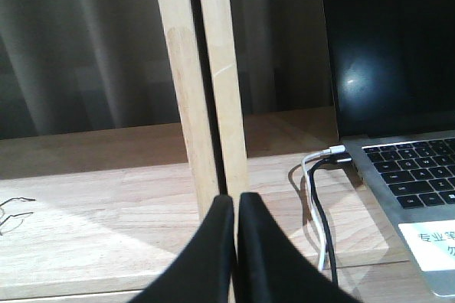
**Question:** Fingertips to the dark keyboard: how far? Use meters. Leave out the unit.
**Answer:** 0.333

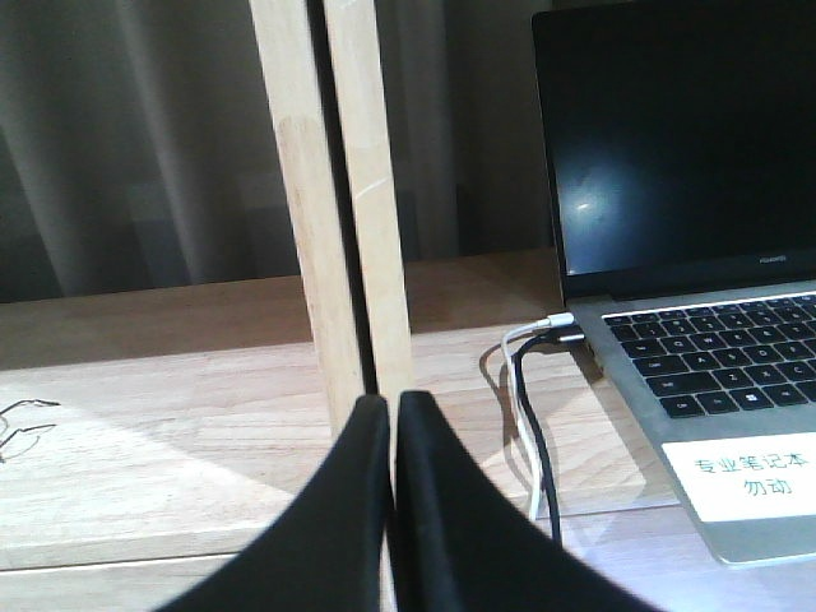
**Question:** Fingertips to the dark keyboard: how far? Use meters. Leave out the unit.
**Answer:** 0.335

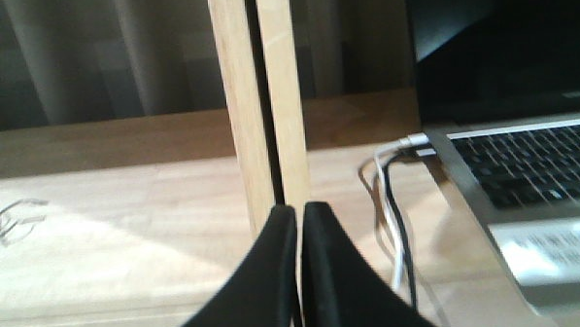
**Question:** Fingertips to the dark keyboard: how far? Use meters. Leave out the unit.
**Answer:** 0.360

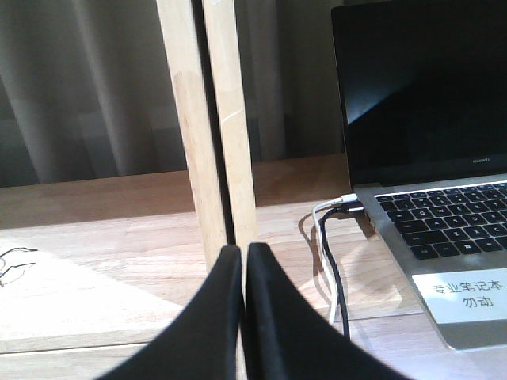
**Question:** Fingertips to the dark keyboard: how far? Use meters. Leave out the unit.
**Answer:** 0.337

